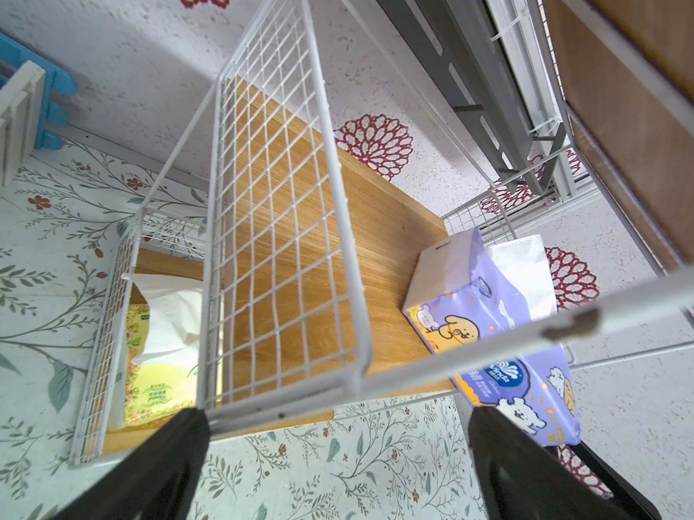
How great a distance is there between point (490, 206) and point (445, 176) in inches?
7.96

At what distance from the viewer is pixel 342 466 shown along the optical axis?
416mm

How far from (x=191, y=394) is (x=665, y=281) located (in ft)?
1.007

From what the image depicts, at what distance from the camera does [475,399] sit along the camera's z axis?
0.233 meters

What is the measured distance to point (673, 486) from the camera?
1.731 ft

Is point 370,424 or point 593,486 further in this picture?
point 593,486

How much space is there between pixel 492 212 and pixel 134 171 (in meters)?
0.732

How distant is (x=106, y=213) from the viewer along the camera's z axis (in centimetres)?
33.0

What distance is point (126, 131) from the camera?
0.381 meters

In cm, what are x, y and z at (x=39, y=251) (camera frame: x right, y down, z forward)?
(-29.2, -0.8, 27.5)

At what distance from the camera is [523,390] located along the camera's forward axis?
20.7cm

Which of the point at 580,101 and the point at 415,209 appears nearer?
the point at 580,101

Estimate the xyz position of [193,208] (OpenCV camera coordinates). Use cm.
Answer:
(-21.5, -6.7, 40.8)

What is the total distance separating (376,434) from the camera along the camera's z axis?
1.605ft

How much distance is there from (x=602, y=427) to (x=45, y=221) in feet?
3.126

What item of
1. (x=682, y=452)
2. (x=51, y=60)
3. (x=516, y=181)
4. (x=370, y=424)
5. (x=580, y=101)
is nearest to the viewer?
(x=580, y=101)

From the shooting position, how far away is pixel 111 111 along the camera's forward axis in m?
0.354
